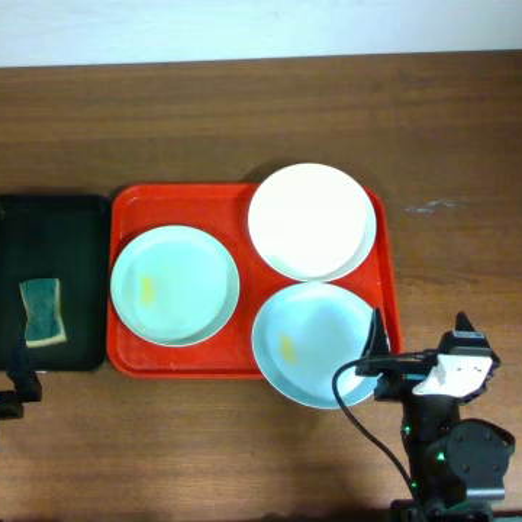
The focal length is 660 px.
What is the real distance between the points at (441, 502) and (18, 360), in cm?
44.5
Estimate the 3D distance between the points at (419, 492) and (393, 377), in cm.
11.7
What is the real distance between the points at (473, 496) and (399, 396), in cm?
16.3
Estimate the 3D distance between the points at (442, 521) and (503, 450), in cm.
10.6
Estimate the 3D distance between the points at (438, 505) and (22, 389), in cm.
43.5
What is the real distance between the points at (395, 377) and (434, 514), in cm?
13.8
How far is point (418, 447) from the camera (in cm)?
68.3
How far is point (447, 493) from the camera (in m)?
0.626
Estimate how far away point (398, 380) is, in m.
0.697
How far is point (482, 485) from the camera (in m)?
0.584
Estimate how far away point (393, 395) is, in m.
0.732
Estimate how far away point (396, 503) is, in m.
0.721
